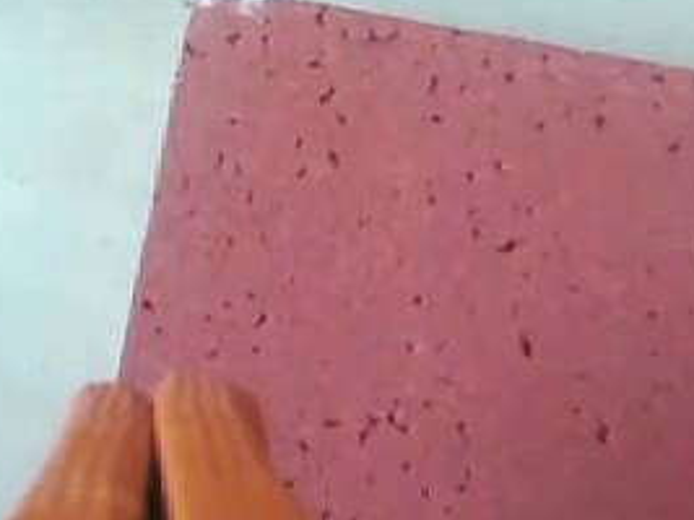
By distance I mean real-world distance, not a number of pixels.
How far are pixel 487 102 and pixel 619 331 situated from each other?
1.40 inches

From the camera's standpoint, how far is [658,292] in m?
0.18

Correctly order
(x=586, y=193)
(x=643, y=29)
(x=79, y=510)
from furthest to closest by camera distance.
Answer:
(x=643, y=29)
(x=586, y=193)
(x=79, y=510)

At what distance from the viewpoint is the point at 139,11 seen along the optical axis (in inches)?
9.25

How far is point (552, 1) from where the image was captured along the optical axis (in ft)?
0.75

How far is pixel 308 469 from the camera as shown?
0.19 meters

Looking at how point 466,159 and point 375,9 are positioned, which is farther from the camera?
point 375,9

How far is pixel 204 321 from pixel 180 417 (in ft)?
0.27

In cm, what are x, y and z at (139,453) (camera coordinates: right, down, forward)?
(-1.6, 1.5, 10.0)

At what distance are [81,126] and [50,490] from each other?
0.502 feet

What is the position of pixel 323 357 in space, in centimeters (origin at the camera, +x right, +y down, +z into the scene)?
(-0.3, 1.4, 18.7)

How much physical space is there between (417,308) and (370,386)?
13mm

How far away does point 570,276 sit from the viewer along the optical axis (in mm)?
183

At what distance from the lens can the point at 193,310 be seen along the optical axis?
18.8 cm

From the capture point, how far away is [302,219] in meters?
0.19

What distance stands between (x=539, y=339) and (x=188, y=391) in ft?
0.27

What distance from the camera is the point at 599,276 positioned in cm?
18.3

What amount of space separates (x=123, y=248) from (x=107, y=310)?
1.2cm

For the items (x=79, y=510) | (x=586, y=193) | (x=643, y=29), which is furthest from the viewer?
(x=643, y=29)

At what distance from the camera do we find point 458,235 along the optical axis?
7.24 inches

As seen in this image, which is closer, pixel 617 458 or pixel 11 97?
pixel 617 458

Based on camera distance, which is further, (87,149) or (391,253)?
(87,149)

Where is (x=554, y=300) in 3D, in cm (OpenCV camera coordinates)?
(2.8, 0.5, 18.4)
